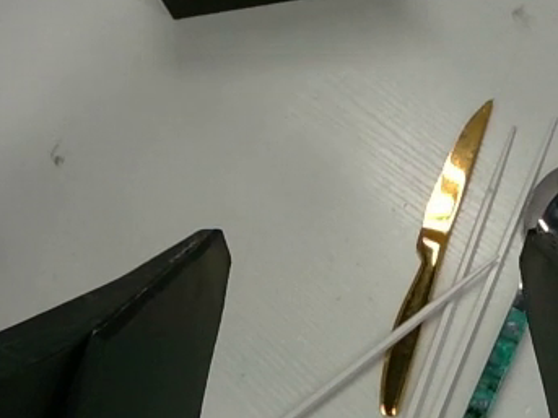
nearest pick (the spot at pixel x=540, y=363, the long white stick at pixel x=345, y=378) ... The spot at pixel x=540, y=363
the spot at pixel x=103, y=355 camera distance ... 9.0 cm
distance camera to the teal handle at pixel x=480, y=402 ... 35.7 cm
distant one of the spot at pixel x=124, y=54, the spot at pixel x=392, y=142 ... The spot at pixel x=124, y=54
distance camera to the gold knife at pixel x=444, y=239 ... 40.0 cm
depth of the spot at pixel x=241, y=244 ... 43.3 cm
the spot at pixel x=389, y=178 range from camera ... 42.5 cm
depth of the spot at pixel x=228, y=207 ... 44.4 cm
